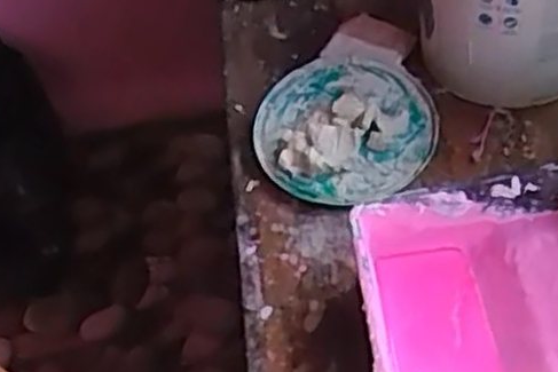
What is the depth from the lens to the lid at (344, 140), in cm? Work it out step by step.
Edge pixels: (252, 131), (438, 131)
Physical size parallel to the image plane: about 16.5 cm
Apparent size = 438 - 252 = 186 px
Focal length: about 840 px
Distance from the camera = focal length * physical size / apparent size = 840 * 16.5 / 186 = 74.5 cm
